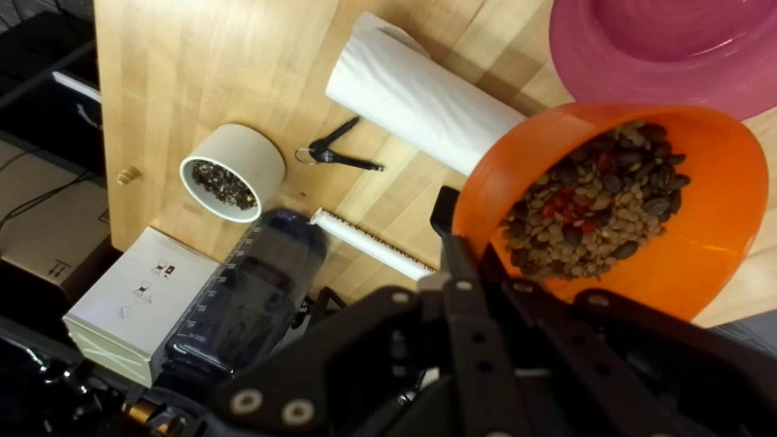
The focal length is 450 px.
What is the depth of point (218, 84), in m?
0.394
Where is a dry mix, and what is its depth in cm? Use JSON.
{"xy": [595, 210], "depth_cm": 19.7}
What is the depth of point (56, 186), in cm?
101.0
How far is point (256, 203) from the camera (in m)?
0.434
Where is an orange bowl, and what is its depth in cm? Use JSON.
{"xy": [722, 225], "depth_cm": 18.1}
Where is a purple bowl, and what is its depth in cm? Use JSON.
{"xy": [662, 76], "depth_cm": 25.3}
